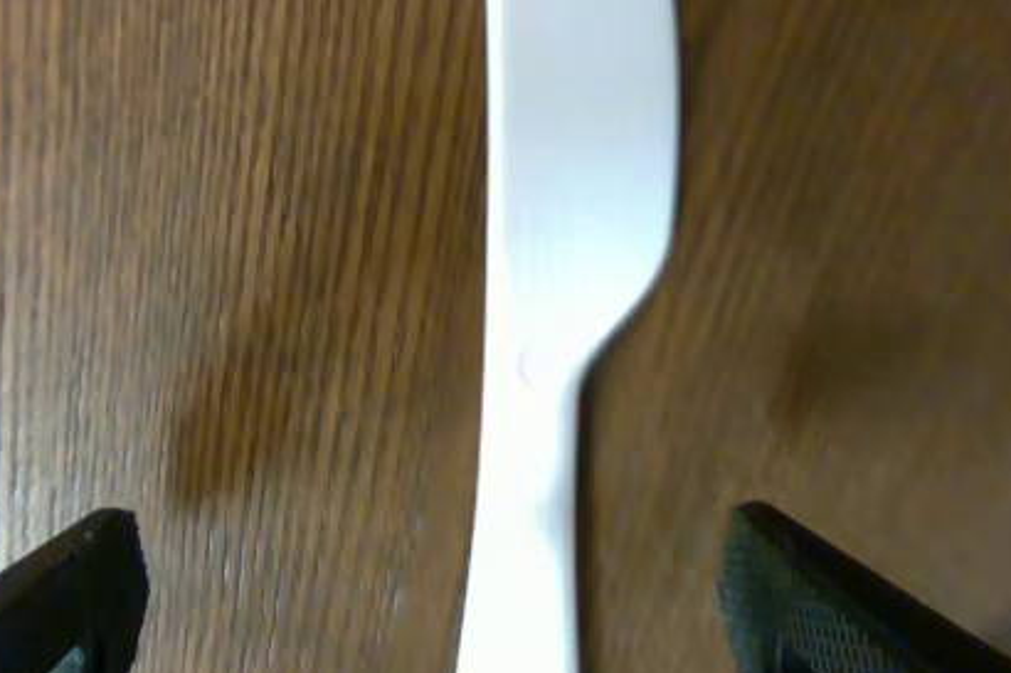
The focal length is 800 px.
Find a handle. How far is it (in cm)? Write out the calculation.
Pixel: (521, 624)
Edges: (474, 533), (573, 533)
Span in pixels = 573 - 474 = 99 px
Actual span ≈ 1.4 cm
Distance from the camera = focal length × actual span / span in pixels = 800 × 1.4 / 99 = 11.3 cm
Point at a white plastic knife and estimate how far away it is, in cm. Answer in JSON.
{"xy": [580, 28], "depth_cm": 9.1}
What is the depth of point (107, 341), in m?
0.096
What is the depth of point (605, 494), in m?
0.112
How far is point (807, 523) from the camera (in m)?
0.117
